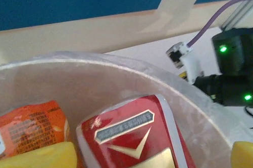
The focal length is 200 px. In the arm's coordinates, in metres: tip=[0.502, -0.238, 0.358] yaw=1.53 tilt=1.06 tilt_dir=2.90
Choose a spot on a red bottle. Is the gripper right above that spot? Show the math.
Red bottle: at (140, 159)
Spot straight below the gripper: (139, 161)
Error right in the picture ≈ 0.001 m
Error up in the picture ≈ 0.001 m
Picture right, in the arm's axes = (cos(yaw), sin(yaw)) = (cos(1.53), sin(1.53)) = (0.041, 0.999)
Picture up, in the arm's axes = (-sin(yaw), cos(yaw)) = (-0.999, 0.041)
Move = error right × picture right + error up × picture up = 0.001 × (0.041, 0.999) + 0.001 × (-0.999, 0.041) = (-0.001, 0.001) m
New position = tip + move = (0.502, -0.238) + (-0.001, 0.001) = (0.501, -0.237) m
Length of the move = √((-0.001)² + 0.001²) = 0.001 m
Lined up (within 0.02 m)? 0.001 < 0.02, so yes
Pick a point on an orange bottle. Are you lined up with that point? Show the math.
Orange bottle: at (26, 126)
Spot straight below the gripper: (139, 161)
Error right in the picture ≈ -0.066 m
Error up in the picture ≈ 0.018 m
Picture right, in the arm's axes = (cos(yaw), sin(yaw)) = (cos(1.53), sin(1.53)) = (0.041, 0.999)
Picture up, in the arm's axes = (-sin(yaw), cos(yaw)) = (-0.999, 0.041)
Move = error right × picture right + error up × picture up = -0.066 × (0.041, 0.999) + 0.018 × (-0.999, 0.041) = (-0.021, -0.065) m
New position = tip + move = (0.502, -0.238) + (-0.021, -0.065) = (0.481, -0.303) m
Length of the move = √((-0.021)² + (-0.065)²) = 0.068 m
Lined up (within 0.02 m)? 0.068 ≥ 0.02, so no
